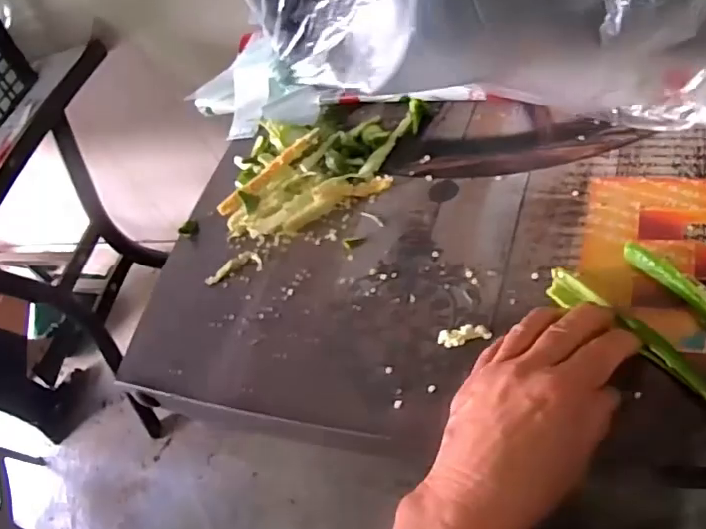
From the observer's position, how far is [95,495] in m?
1.52

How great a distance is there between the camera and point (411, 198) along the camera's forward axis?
472 mm

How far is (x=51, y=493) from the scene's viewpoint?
1.59 m

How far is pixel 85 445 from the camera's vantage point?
1.64 metres

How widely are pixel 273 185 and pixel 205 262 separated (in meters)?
0.10

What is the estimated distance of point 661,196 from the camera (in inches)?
14.64

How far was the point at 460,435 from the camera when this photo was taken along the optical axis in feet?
0.96

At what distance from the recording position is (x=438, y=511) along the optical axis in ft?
0.87

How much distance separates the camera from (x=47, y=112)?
1.19 metres

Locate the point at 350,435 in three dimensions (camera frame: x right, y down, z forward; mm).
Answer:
(-6, 109, 390)

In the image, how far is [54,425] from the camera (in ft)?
5.62

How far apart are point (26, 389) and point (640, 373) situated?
1.94 metres

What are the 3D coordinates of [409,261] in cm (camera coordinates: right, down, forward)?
(4.0, -0.2, 43.5)

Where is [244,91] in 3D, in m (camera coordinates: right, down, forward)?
(-0.129, -0.184, 0.655)
